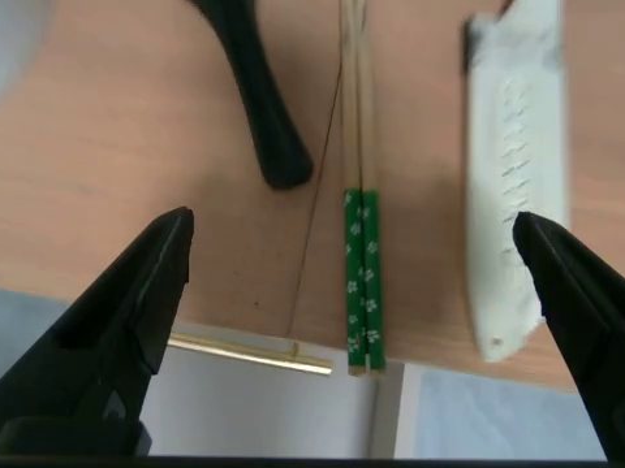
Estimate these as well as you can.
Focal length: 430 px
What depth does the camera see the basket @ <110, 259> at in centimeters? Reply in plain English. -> I can't spot any basket.
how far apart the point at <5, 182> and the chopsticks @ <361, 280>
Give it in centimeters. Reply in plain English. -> The vector from the point at <5, 182> to the chopsticks @ <361, 280> has a length of 17.2 cm.
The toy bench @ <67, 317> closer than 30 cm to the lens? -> I don't see any toy bench in this image.
